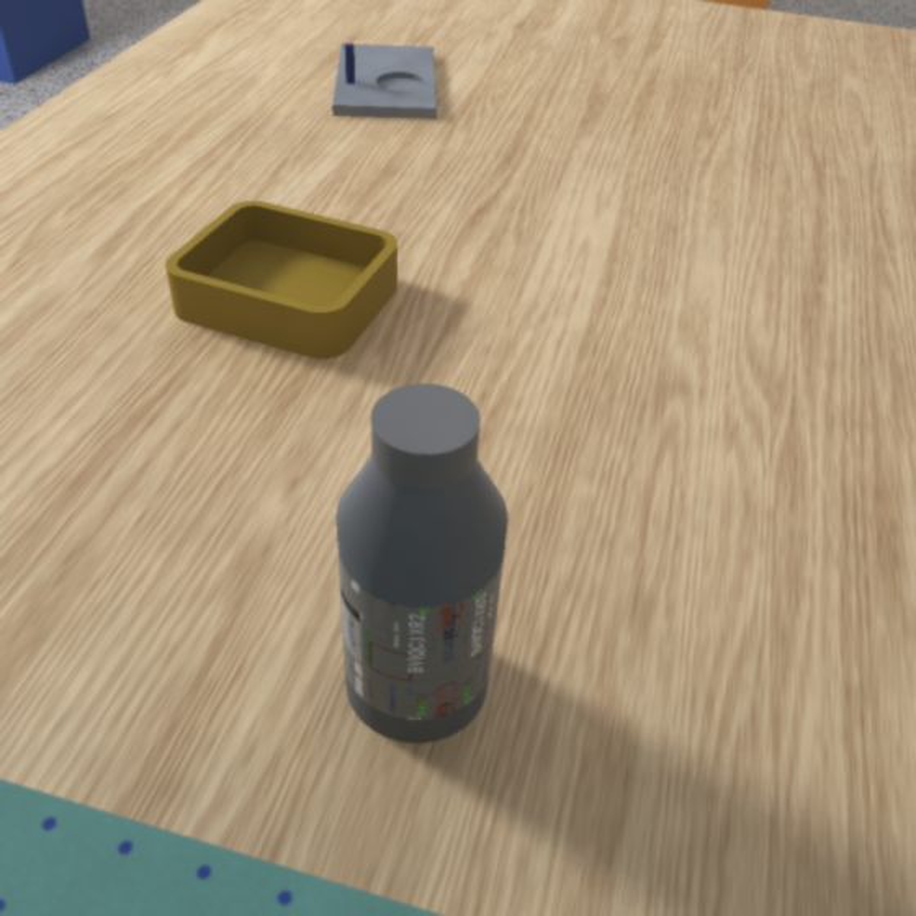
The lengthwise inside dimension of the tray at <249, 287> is 0.091 m.
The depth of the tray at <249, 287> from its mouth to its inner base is 0.022 m.
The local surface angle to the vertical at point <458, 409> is 90 deg.
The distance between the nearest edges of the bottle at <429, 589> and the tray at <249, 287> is 0.171 m.
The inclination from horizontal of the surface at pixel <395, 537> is 63 deg.
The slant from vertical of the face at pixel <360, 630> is 0 deg.
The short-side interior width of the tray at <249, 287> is 0.076 m.
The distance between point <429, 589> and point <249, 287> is 0.298 m.
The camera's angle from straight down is 47 deg.
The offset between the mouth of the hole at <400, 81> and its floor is 0.005 m.
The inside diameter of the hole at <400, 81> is 0.038 m.
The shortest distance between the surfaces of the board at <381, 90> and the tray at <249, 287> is 0.187 m.
